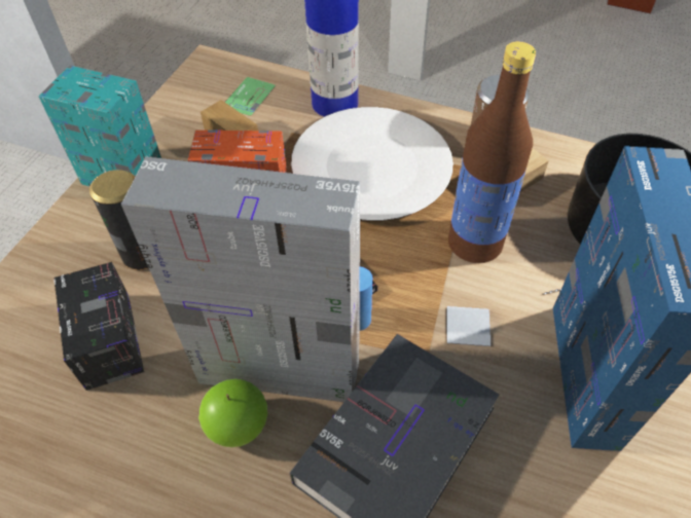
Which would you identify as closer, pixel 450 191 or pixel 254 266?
pixel 254 266

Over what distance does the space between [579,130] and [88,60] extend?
1.961 m

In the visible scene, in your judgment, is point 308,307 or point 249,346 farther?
point 249,346

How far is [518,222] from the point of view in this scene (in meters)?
0.880

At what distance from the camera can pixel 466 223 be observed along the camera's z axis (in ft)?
2.585

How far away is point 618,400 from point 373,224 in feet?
1.349

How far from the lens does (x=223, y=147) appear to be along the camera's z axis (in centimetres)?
86.9

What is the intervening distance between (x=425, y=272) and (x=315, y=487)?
31.8cm

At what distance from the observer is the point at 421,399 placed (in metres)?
0.682

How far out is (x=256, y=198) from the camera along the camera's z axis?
499mm

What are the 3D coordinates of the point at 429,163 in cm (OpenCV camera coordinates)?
(12.5, -14.2, 93.9)

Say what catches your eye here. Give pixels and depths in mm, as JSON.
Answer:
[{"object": "book", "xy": [395, 437], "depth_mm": 656}, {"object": "tile", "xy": [468, 326], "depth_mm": 776}, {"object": "box", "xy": [97, 326], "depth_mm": 705}, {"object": "card", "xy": [249, 96], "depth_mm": 1052}]

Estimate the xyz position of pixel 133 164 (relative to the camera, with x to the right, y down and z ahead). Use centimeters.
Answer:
(-28.3, -12.6, 87.0)

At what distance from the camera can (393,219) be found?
0.886 meters

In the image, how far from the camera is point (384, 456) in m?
0.644

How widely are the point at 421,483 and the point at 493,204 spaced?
0.327 meters

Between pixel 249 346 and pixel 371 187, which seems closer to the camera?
pixel 249 346

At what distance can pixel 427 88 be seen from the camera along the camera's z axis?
2.511m
